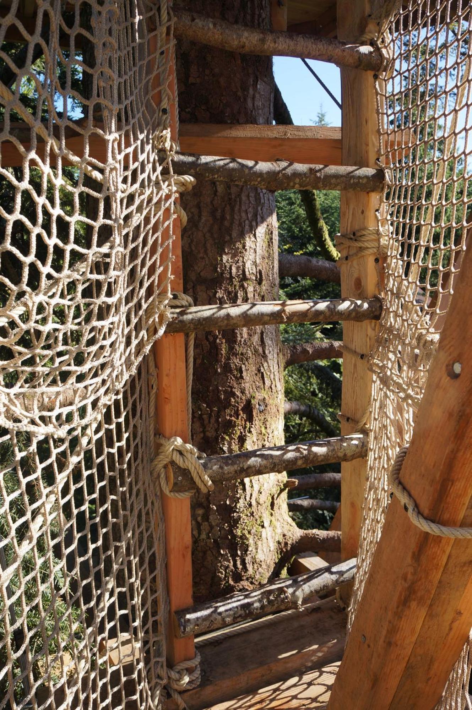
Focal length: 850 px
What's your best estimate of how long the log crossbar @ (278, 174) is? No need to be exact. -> approximately 0.6 metres
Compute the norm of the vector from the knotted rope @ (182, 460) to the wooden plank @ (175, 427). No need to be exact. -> approximately 0.1 metres
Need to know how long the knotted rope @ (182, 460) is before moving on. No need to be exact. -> approximately 0.2 metres
